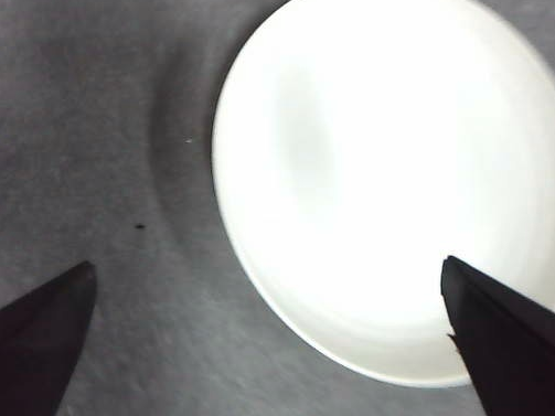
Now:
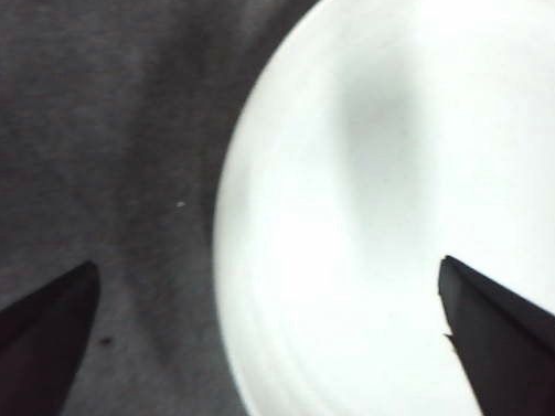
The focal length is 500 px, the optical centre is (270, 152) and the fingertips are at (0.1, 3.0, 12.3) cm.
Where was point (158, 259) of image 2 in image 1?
[174, 175]
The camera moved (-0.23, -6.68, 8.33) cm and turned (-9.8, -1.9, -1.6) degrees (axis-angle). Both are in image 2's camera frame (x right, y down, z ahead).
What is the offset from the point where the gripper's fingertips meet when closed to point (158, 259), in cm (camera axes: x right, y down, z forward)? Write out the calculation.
In image 1: (174, 175)
Lens distortion: small
Corrected for the turn = (174, 175) rotated by (9.8, 1.9, 1.6) degrees = (191, 87)
Parallax in y = 87 - 259 = -172 px
Pixels from centre = 87 - 152 = -65 px
Depth = (focal length * move down - pixels from centre * move ahead) / parallax = (500 * (-6.68) - (-65) * 8.33) / (-172) = (-3340 - (-541.45)) / (-172) = -2798.55 / (-172) = 16.3 cm
Right of the camera = (x - centre x) * depth / focal length = (158 - 270) * 16.3 / 500 = -3.7 cm
Down from the camera = (y - centre y) * depth / focal length = (259 - 152) * 16.3 / 500 = 3.5 cm
Offset = (right, down, depth) - fingertips = (-3.7, 3.5, 16.3) - (0.1, 3.0, 12.3) = (-3.8, 0.5, 4.0) cm
Between the fingers? no
